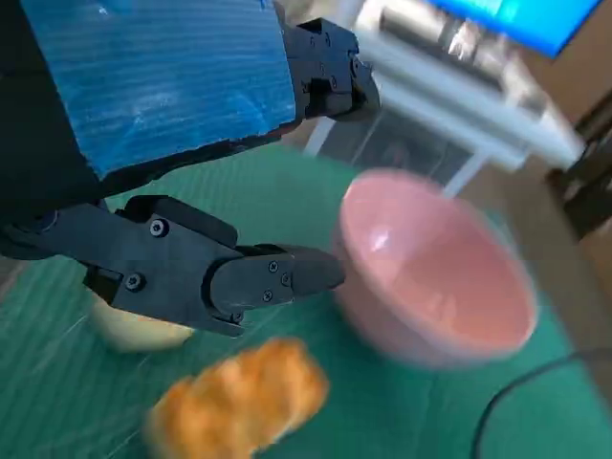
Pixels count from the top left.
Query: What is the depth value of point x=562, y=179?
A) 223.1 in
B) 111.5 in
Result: B
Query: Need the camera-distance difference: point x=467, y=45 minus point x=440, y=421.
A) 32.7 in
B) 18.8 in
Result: A
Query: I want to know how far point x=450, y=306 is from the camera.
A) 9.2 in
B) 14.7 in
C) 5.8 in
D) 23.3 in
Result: B
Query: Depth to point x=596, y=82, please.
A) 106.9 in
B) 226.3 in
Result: A
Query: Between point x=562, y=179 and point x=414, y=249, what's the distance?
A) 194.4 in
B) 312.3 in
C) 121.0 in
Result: C
